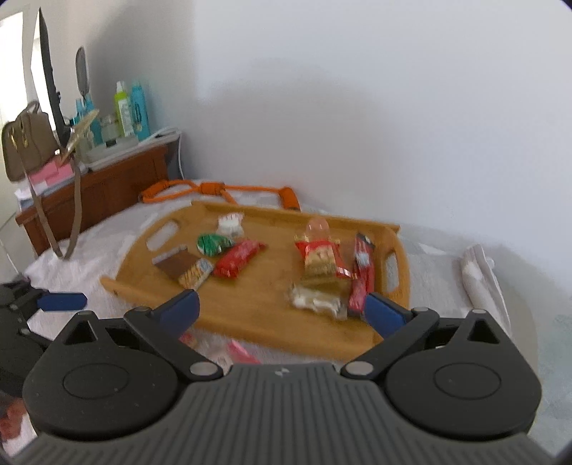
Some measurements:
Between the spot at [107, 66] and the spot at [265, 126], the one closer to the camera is the spot at [265, 126].
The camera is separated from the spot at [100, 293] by 30.6 centimetres.
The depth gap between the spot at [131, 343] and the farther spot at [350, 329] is 18.1 centimetres.
